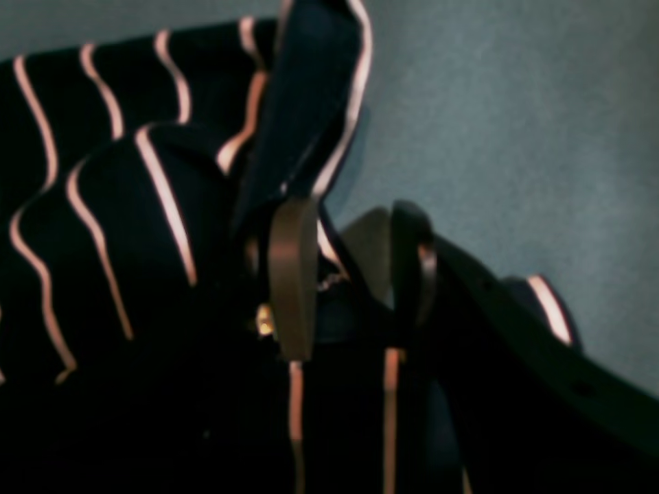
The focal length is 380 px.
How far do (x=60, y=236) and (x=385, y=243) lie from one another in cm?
9.3

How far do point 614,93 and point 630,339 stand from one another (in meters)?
0.074

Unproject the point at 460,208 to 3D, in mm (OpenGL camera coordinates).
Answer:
(40, 12, -113)

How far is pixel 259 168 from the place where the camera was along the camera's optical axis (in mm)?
93

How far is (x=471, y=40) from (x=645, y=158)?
0.061 metres

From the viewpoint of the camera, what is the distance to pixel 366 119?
113 millimetres

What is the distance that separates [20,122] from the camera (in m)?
0.112

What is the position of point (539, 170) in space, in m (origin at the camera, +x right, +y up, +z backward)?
(0.062, 0.023, -0.108)

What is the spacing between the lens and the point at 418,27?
10.7cm

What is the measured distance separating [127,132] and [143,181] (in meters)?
0.015

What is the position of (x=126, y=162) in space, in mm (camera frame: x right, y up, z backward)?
(-55, 23, -106)

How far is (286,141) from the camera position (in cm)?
9.4

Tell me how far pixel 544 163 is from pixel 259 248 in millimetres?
86

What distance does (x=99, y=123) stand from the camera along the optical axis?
0.109m

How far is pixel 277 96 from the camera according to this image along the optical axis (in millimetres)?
90

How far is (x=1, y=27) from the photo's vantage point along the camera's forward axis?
4.98 inches

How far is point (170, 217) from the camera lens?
10.6 centimetres
